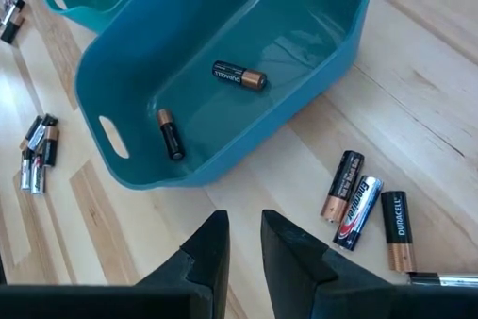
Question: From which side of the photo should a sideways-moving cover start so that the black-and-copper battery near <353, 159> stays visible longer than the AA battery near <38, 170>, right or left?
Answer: left

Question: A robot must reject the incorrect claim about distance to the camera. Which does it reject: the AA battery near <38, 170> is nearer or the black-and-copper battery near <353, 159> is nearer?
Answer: the AA battery is nearer

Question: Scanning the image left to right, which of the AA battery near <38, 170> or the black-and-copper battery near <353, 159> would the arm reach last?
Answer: the black-and-copper battery

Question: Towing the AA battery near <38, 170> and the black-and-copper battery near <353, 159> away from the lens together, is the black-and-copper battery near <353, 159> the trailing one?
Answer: yes

